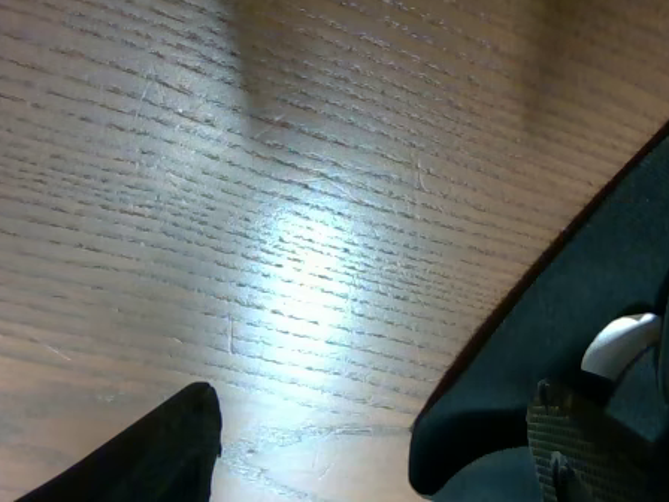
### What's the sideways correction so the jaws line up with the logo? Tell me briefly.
8.4cm to the right to line up with the logo.

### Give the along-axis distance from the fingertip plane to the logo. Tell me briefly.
6.0cm in the pointing direction.

